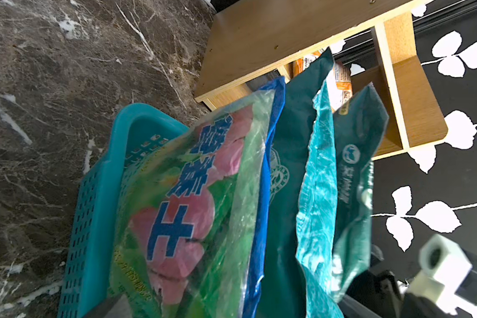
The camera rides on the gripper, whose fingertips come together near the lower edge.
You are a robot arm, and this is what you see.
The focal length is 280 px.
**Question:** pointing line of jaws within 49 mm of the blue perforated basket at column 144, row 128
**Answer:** Nope

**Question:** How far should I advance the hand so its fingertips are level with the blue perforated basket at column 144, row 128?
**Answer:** 0.169 m

